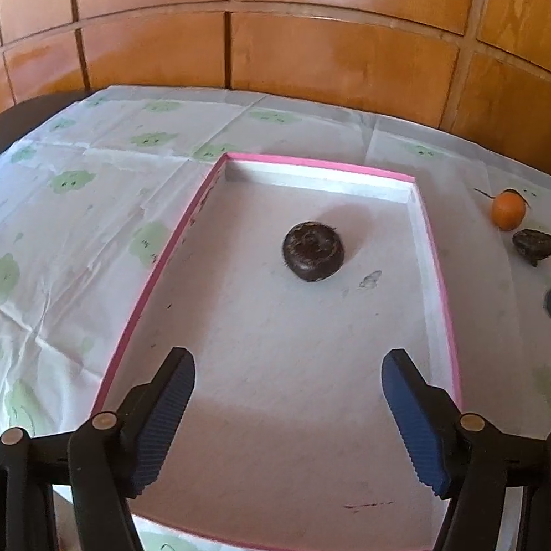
In the camera image, is the shallow pink-rimmed box at (x=288, y=457) up or down from the dark round fruit at (x=312, y=247)?
Answer: down
Destination is the dark round fruit at (x=312, y=247). Moving the shallow pink-rimmed box at (x=288, y=457) there: closer to the camera or farther from the camera?
Answer: farther
Is the dark round fruit at (x=312, y=247) wider than 6 centimeters in width?
Answer: no
